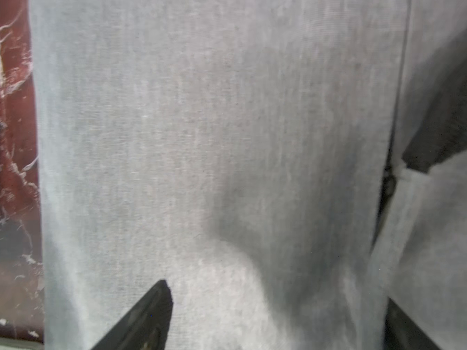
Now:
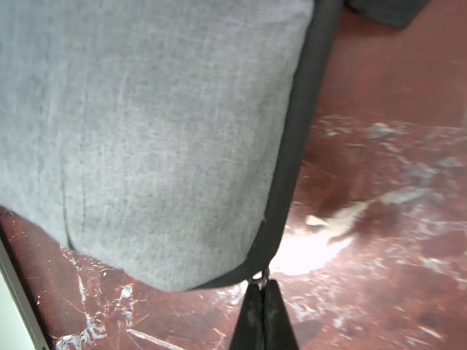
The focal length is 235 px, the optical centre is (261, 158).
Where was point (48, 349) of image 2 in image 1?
out of view
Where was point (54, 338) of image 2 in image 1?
out of view
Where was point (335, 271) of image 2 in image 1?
out of view
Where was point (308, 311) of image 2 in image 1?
out of view
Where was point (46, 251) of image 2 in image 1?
out of view
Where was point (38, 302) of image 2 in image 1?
out of view
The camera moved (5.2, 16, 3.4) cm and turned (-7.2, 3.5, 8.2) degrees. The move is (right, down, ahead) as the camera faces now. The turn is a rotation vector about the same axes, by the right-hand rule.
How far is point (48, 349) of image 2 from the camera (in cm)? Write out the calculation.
Same point in image 1: out of view, so can't triangulate
Estimated depth ≈ 20.6 cm
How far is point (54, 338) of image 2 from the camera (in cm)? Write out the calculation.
Same point in image 1: out of view, so can't triangulate
Estimated depth ≈ 20.8 cm
